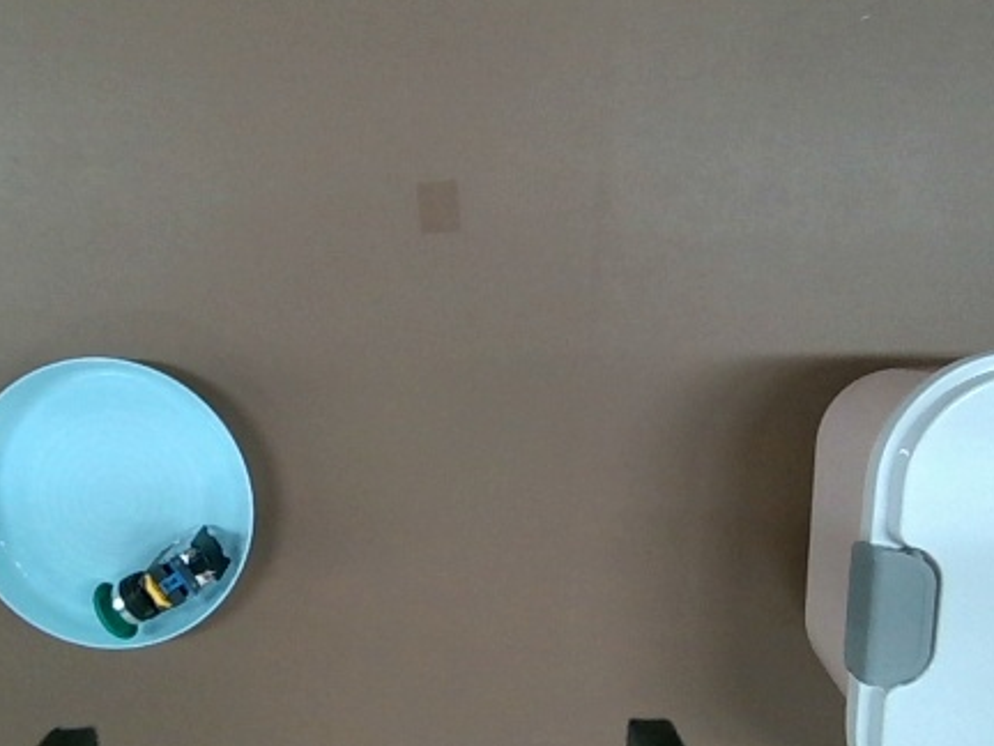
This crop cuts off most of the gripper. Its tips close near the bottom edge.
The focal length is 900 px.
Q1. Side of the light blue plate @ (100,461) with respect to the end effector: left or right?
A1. left

